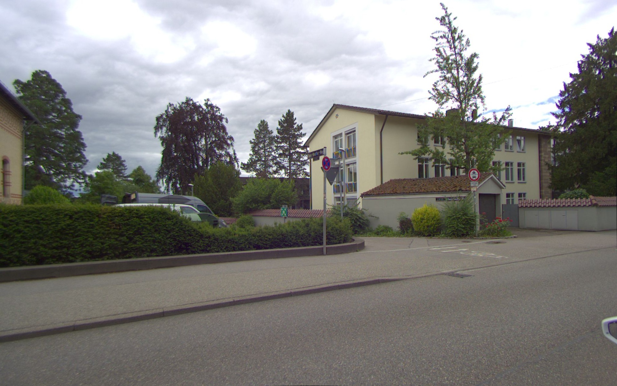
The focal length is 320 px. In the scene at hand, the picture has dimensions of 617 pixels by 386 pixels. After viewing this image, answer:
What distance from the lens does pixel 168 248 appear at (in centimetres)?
774

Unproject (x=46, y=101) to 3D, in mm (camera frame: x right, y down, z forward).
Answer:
(-39479, -13397, 47242)

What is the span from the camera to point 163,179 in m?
53.7

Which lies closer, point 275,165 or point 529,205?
point 529,205

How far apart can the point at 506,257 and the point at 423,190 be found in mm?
8226

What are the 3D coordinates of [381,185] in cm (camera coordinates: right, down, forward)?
(464, -60, 2087)

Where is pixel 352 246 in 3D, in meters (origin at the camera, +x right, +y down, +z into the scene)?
(1.31, 1.56, 10.10)

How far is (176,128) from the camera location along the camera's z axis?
1849 inches

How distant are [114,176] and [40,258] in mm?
61485

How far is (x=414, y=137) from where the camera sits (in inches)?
1048

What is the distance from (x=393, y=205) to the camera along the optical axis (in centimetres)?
1842

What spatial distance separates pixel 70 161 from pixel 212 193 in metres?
33.2

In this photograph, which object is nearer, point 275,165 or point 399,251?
point 399,251

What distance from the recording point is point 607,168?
2211 cm

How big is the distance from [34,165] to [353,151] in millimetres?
49288

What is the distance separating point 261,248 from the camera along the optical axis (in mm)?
8396

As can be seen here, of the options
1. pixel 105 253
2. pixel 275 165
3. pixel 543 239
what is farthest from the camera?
pixel 275 165

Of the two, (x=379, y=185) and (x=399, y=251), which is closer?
(x=399, y=251)

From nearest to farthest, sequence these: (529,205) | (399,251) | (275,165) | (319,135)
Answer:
(399,251) → (529,205) → (319,135) → (275,165)

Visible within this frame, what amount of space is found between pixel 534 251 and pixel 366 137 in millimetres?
16699

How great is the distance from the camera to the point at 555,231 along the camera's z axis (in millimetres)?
16242

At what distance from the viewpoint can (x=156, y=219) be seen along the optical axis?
7.59m

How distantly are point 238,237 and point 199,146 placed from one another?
44.3m
